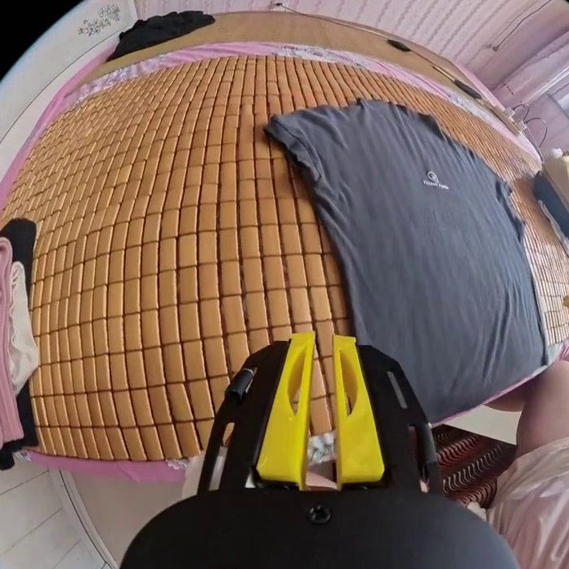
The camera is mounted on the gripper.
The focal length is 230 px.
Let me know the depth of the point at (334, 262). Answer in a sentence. The depth of the point at (334, 262) is 247 mm.
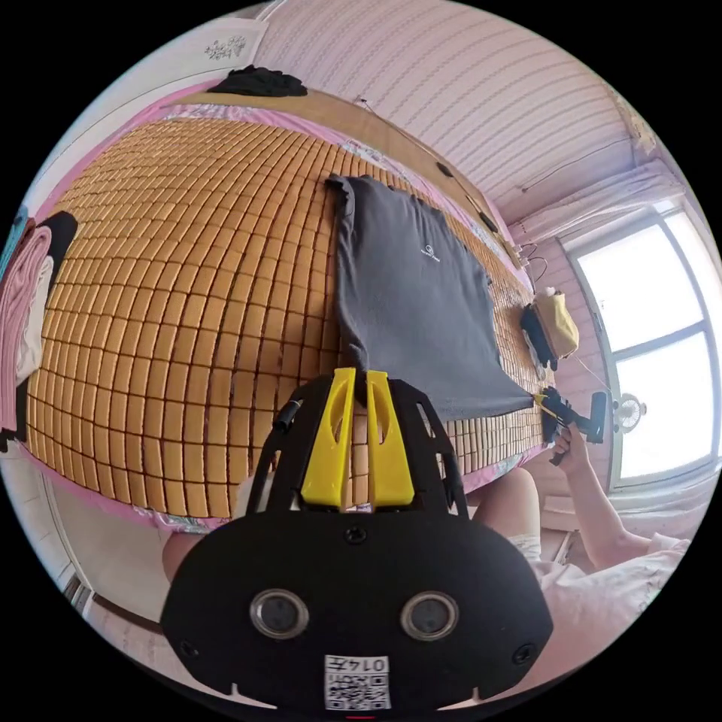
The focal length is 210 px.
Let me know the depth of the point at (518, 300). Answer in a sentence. The depth of the point at (518, 300) is 717 mm.
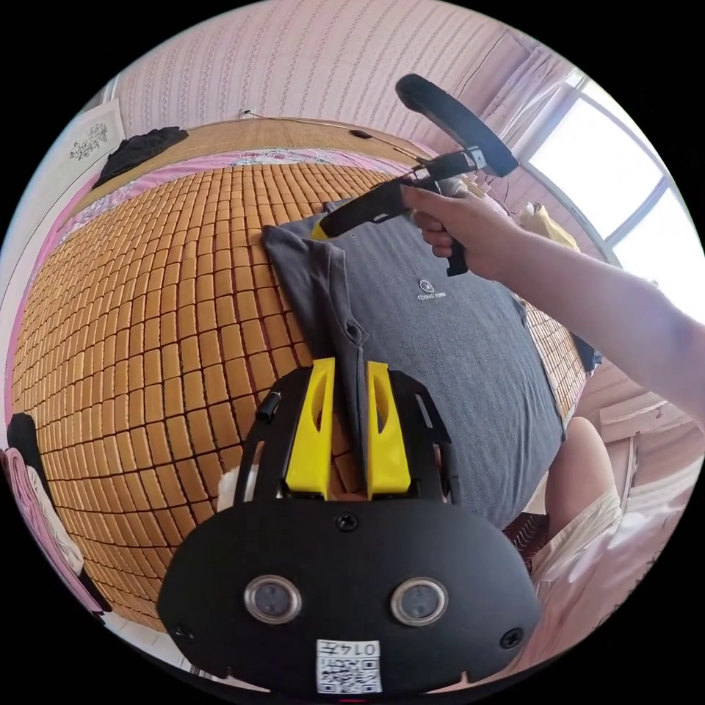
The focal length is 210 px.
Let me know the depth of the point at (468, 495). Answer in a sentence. The depth of the point at (468, 495) is 175 mm.
